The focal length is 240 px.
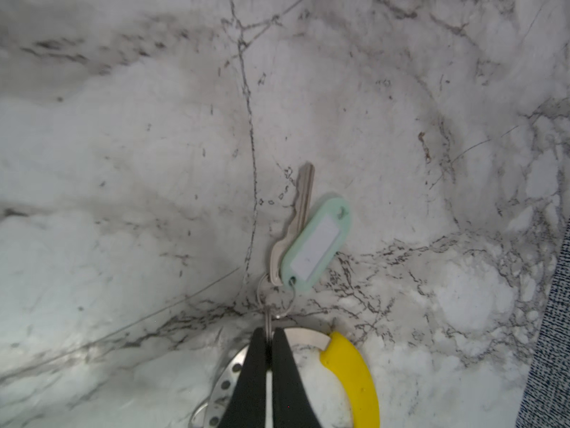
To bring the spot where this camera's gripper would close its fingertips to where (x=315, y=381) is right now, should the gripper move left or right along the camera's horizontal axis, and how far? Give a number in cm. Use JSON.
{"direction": "right", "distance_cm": 2.3}

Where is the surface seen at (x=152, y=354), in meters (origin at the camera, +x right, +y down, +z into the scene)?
(-0.052, 0.052, 0.093)

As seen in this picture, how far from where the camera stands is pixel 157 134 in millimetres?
81

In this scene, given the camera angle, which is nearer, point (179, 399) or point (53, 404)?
point (53, 404)

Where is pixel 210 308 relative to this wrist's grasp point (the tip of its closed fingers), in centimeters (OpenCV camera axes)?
(-2.5, -1.0, 0.5)

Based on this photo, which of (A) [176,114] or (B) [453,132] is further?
(B) [453,132]

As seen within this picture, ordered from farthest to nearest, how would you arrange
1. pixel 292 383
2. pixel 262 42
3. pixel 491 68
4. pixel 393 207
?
1. pixel 491 68
2. pixel 393 207
3. pixel 262 42
4. pixel 292 383

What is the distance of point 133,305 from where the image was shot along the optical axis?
87 mm

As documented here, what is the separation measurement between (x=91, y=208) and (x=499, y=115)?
0.801ft

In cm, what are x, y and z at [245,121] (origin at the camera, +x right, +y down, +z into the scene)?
(-1.6, -3.5, 9.5)

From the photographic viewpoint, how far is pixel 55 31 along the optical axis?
0.213ft

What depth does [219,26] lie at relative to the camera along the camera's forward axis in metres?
0.085

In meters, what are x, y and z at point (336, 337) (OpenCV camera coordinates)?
(0.028, 0.062, 0.134)

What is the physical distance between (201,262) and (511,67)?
235 mm

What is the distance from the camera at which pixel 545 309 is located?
26.3cm

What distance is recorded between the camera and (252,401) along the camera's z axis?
0.204ft

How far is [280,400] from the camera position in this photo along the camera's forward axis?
0.063 metres

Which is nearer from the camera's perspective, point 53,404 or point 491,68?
point 53,404

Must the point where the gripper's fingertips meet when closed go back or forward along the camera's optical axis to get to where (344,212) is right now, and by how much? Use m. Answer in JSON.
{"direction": "forward", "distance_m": 0.029}

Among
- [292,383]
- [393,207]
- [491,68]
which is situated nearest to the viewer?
[292,383]

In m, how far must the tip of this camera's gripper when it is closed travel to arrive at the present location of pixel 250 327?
0.018

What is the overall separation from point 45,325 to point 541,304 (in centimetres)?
38.2

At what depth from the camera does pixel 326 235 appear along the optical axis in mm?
122

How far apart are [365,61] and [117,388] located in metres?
0.168

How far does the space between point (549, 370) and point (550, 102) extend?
279mm

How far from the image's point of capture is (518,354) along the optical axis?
0.251m

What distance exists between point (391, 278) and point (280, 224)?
8.3cm
